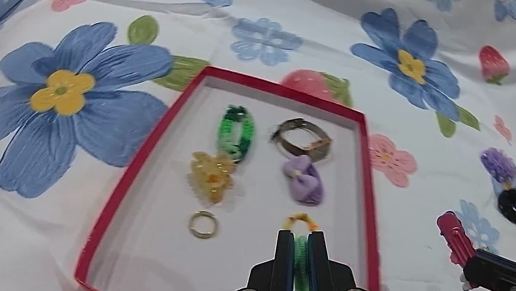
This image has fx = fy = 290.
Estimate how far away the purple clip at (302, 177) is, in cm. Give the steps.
True size: about 5.3 cm
Edge pixels: (295, 156), (312, 206)
Size in the image = sqrt((312 - 295)^2 + (206 - 156)^2) = 53 px
Distance = focal length * true size / size in the image = 290 * 5.3 / 53 = 29.0 cm
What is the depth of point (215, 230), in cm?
22.5
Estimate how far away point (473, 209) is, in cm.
35.7
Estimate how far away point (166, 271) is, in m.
0.187
